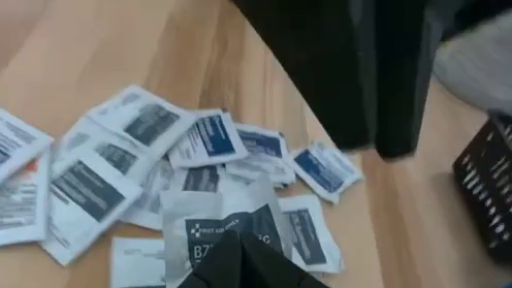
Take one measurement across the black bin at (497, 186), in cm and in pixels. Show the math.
Physical span ≈ 10.7 cm
Opposite edges: (494, 112), (494, 259)
Apparent span = 259 - 112 = 147 px
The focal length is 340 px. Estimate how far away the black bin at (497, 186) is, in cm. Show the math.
Depth = focal length × physical span / apparent span = 340 × 10.7 / 147 = 24.7 cm
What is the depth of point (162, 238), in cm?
17.8
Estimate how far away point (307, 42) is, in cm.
10.1
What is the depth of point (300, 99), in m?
0.286
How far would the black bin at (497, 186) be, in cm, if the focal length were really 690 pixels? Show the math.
Depth = focal length × physical span / apparent span = 690 × 10.7 / 147 = 50.2 cm
